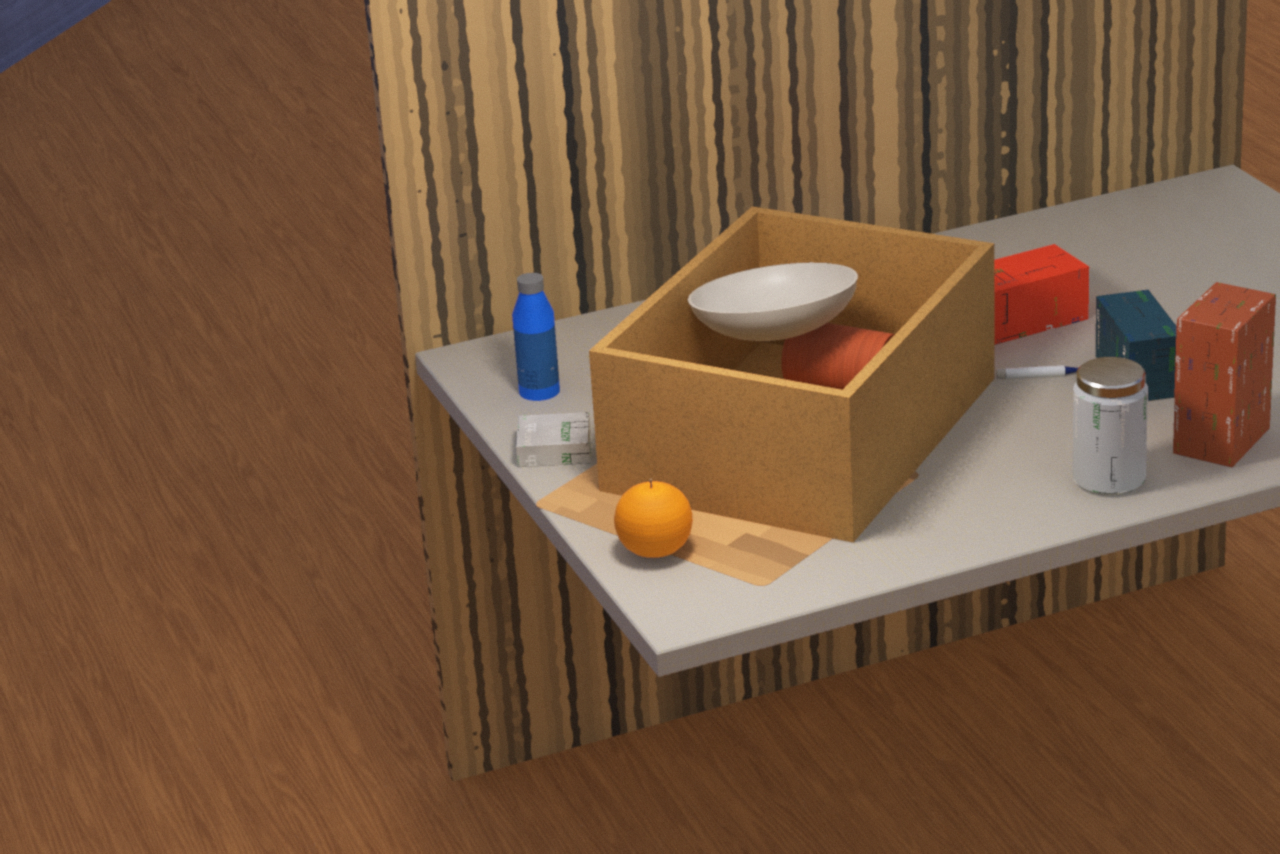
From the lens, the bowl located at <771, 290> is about 3.29 metres away.
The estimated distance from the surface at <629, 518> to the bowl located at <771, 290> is 0.42 metres.
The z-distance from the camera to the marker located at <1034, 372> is 3.33 metres.
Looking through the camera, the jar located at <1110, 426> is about 3.04 metres away.
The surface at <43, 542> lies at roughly 4.39 metres from the camera.
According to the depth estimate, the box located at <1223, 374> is 3.08 metres from the camera.
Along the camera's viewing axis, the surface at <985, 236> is 3.69 metres out.
